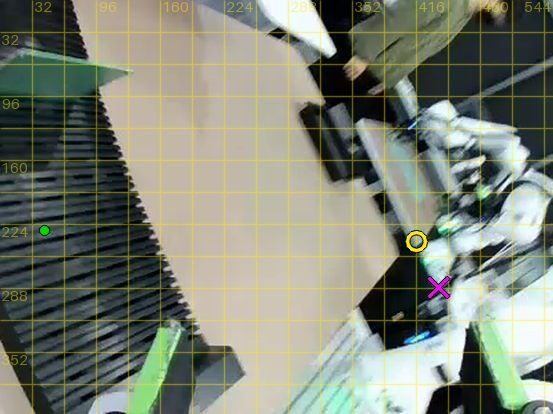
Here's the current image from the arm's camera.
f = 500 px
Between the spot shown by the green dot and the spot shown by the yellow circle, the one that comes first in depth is the spot shown by the green dot.
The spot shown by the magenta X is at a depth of eighty inches.
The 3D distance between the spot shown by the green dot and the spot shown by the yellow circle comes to seventy-three inches.
